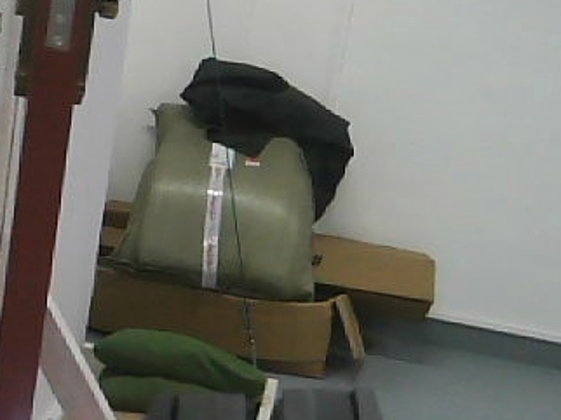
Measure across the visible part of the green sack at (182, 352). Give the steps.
Actual span ≈ 11.8 cm
Edges: (177, 380), (185, 336)
Span in pixels = √((185 - 177)² + (380 - 336)²) = 45 px
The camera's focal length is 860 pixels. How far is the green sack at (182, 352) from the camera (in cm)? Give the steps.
Depth = focal length · actual span / span in pixels = 860 · 11.8 / 45 = 225.5 cm
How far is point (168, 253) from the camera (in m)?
2.620
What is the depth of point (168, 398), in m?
0.104
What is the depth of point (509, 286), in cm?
318.9
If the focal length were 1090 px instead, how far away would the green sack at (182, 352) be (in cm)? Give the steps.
Depth = focal length · actual span / span in pixels = 1090 · 11.8 / 45 = 285.8 cm
